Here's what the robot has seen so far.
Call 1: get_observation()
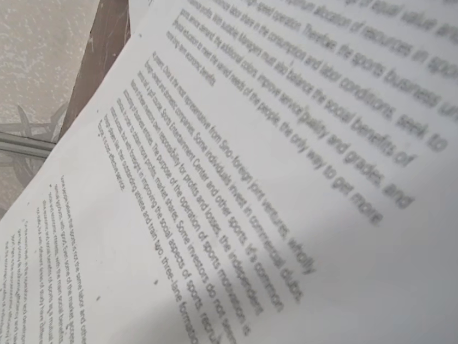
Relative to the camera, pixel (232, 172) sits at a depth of 122 mm.
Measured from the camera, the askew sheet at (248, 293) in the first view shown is 100 mm away.
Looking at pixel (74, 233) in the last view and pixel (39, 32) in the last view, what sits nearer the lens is pixel (74, 233) in the last view.
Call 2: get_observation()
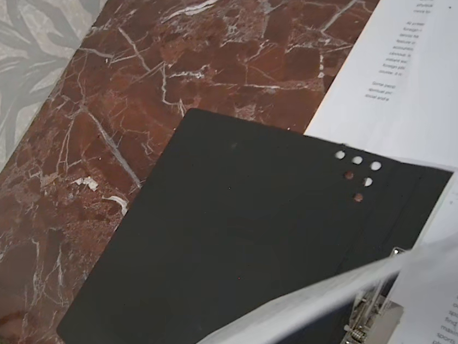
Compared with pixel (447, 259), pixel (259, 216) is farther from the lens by 70 mm.
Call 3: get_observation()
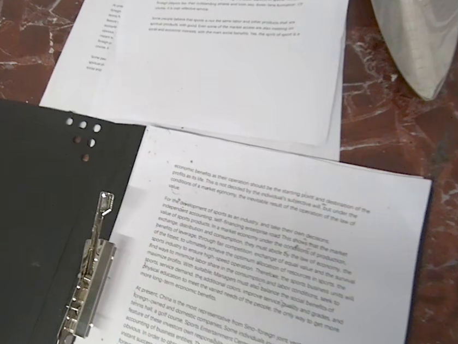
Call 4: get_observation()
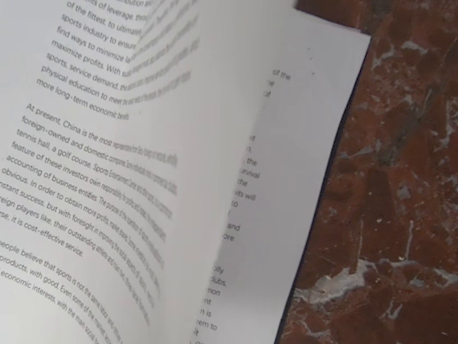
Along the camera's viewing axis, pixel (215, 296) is 190 mm out.
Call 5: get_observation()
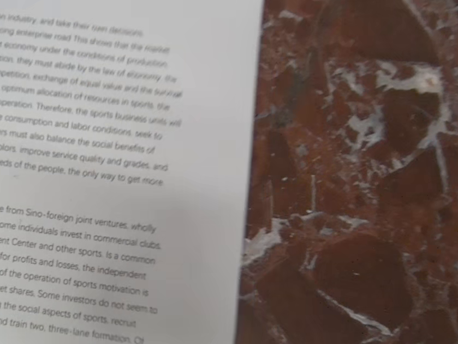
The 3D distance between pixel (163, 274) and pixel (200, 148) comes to 65 mm.
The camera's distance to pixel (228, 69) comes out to 218 mm.
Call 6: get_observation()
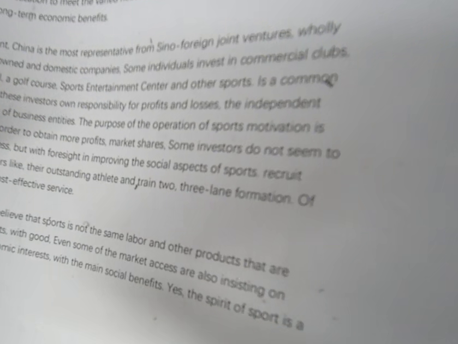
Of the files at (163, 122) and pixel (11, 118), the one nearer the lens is the files at (163, 122).
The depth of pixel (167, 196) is 122 mm.
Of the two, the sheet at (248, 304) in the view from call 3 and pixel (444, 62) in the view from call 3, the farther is pixel (444, 62) in the view from call 3.
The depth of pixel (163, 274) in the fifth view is 185 mm.
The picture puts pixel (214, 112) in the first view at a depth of 142 mm.
